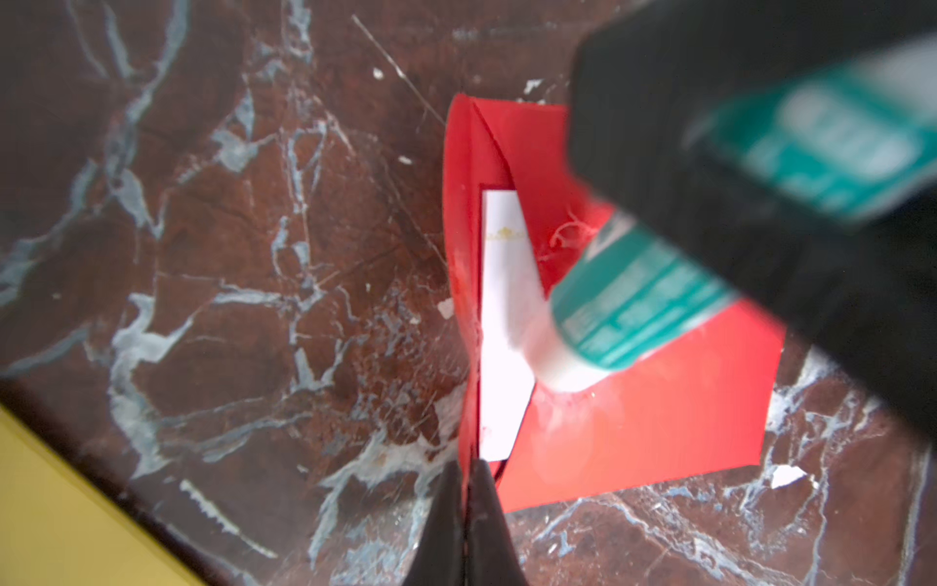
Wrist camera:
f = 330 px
**If the gripper was sweeping rightward in the camera view to line up with the red envelope located at (671, 420) and stopped now, which describes its error, stopped short or overshot?**
stopped short

**If the small white cap located at (567, 375) were picked up and set down right beside the red envelope located at (671, 420), would it have moved mostly toward the camera or away from the camera?**
away from the camera

